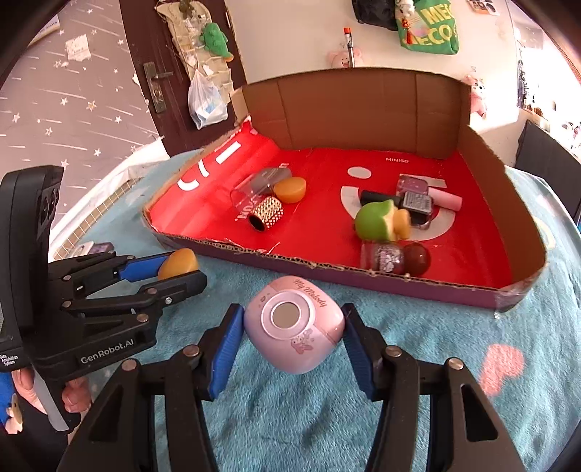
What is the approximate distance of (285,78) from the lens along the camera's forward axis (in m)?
0.270

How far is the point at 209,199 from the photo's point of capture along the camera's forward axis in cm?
26.8

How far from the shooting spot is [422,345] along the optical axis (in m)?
0.124

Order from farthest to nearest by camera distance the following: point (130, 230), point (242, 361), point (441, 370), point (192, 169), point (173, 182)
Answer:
point (130, 230) → point (192, 169) → point (173, 182) → point (242, 361) → point (441, 370)

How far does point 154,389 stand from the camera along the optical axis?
6.0 centimetres

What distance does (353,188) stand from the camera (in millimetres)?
249

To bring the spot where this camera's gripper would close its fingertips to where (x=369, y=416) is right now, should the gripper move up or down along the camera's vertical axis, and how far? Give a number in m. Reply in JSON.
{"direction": "down", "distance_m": 0.063}

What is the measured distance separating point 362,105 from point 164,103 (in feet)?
2.956

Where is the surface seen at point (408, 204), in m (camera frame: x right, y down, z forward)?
(0.111, -0.045, 0.186)

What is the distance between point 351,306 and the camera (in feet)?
0.353

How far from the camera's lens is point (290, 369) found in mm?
95

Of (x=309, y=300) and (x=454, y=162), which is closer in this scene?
(x=309, y=300)

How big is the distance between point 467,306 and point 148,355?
10.68 inches

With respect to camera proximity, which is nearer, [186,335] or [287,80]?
[186,335]

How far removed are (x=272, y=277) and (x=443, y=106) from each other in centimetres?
32.4

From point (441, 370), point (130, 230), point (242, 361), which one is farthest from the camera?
point (130, 230)

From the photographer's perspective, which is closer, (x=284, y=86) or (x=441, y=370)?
(x=441, y=370)

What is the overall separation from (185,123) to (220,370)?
3.672ft

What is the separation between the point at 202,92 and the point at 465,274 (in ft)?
3.773

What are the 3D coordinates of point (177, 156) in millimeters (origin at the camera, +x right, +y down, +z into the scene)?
(-335, -284, 553)

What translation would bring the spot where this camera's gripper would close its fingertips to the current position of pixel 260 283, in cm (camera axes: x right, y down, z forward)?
(-2.7, -1.0, 5.9)

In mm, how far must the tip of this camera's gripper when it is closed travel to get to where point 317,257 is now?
73

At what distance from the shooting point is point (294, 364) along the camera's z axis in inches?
3.68

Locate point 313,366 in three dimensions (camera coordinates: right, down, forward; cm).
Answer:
(1.0, 5.4, 9.6)

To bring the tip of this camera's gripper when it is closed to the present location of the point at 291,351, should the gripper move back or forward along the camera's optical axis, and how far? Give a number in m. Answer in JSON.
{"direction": "back", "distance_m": 0.037}

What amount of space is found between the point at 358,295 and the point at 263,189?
0.165 metres

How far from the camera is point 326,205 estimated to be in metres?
0.235
